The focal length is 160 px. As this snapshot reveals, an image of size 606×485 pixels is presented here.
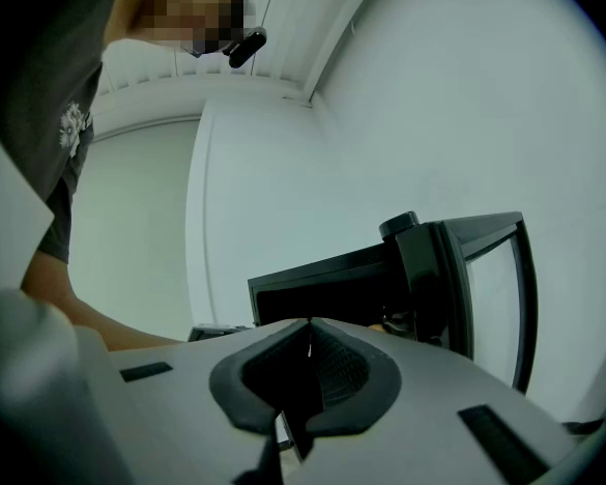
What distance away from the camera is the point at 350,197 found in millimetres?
1036

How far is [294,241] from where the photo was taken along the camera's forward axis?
33.80 inches

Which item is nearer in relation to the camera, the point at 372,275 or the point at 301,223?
the point at 372,275

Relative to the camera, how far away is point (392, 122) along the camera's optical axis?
67.0cm

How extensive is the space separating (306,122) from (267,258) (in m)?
1.177

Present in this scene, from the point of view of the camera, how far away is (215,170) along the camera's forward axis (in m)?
0.818

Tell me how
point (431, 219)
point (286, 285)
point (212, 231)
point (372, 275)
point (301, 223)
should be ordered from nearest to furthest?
point (372, 275), point (286, 285), point (431, 219), point (212, 231), point (301, 223)

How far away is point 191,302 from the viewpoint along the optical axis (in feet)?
2.036

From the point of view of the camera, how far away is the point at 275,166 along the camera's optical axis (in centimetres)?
94.6

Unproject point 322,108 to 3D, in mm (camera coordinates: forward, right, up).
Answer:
(1115, 157, 1167)

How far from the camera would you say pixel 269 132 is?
3.313 ft

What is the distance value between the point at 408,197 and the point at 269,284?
79.1 centimetres

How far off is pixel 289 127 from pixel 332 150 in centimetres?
38.3

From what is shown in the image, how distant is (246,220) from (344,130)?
0.958 metres

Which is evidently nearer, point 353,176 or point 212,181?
point 212,181

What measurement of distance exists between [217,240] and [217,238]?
11 mm

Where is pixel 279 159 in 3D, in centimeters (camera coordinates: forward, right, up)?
(97.0, -16.2, 55.2)

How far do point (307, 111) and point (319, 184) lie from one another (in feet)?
2.813

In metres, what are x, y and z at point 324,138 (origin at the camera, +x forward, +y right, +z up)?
(1.157, 0.172, 0.864)

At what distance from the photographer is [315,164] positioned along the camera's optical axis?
105.2cm

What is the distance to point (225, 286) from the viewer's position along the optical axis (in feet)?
2.288

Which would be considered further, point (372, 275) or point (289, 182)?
point (289, 182)

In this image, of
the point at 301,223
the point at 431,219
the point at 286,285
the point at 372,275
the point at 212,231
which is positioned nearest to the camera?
the point at 372,275
